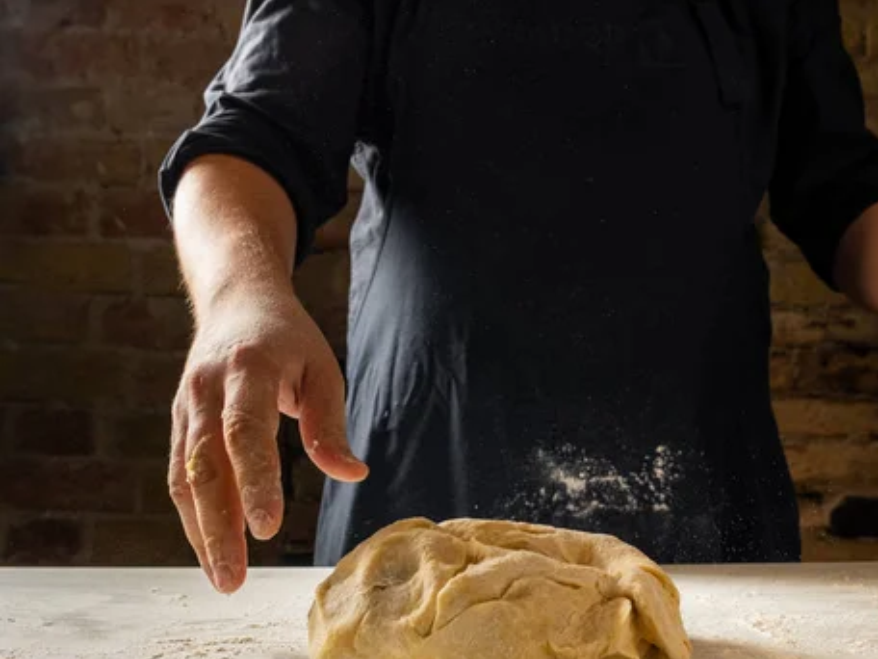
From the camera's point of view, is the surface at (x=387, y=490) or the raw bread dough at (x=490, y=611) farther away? the surface at (x=387, y=490)
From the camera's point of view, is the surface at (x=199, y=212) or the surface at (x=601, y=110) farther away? the surface at (x=601, y=110)
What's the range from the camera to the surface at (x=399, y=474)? 1.71 meters
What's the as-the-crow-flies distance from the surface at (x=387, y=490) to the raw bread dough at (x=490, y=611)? 0.48 meters
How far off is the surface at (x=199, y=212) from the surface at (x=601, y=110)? 0.39 meters
